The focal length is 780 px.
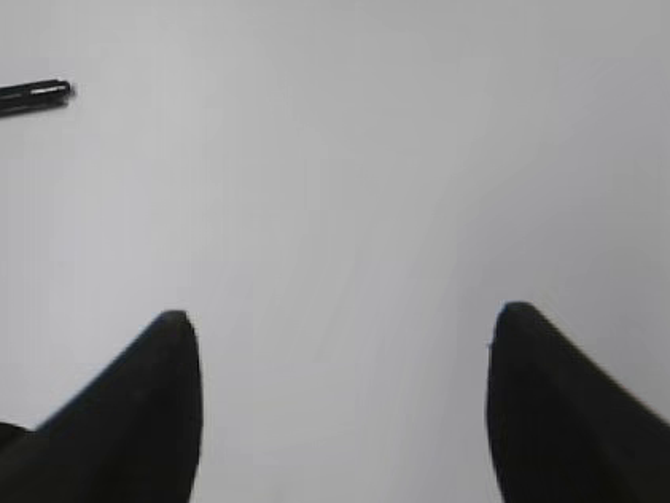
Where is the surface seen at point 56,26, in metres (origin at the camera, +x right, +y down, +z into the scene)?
(-0.141, -0.114, 0.397)

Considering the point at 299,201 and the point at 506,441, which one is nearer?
the point at 506,441

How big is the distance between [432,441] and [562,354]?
30.8 centimetres

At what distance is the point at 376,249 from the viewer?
39.9 cm

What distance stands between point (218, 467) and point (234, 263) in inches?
3.96

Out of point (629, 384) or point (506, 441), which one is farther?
point (629, 384)

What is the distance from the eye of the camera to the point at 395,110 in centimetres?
40.0

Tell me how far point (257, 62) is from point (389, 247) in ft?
0.383

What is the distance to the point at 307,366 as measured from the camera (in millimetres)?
398

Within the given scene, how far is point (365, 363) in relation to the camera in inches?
15.67

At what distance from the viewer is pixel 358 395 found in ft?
1.306

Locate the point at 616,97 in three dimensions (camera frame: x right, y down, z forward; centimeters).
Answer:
(14.8, -8.0, 40.2)

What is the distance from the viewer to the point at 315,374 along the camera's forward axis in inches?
15.65

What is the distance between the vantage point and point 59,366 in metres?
0.396

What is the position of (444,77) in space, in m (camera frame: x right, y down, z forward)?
(0.057, -0.091, 0.401)

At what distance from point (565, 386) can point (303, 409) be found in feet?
1.025

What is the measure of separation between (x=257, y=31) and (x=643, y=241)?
0.228 m

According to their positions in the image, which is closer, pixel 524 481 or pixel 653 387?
pixel 524 481

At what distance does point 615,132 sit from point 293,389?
21.2cm

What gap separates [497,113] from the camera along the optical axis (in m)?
0.401

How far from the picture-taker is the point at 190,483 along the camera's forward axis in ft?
0.383
